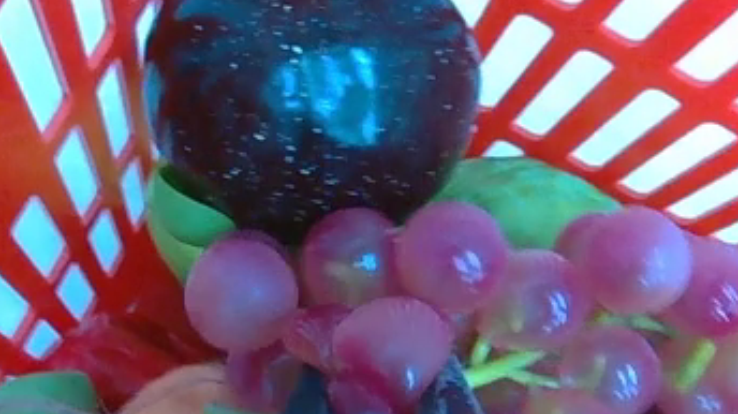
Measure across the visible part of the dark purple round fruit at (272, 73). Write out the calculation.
True span ≈ 6.2 cm
Edge pixels: (152, 28), (465, 147)
Apparent span = √((465 - 152)² + (147 - 28)²) = 335 px
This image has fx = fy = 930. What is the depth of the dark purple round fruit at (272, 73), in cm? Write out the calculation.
Depth = focal length · true span / apparent span = 930 · 6.2 / 335 = 17.2 cm
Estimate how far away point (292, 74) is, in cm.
15.9
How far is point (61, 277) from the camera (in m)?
0.202
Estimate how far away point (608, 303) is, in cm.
16.7
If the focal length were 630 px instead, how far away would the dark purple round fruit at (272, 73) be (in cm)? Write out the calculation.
Depth = focal length · true span / apparent span = 630 · 6.2 / 335 = 11.7 cm
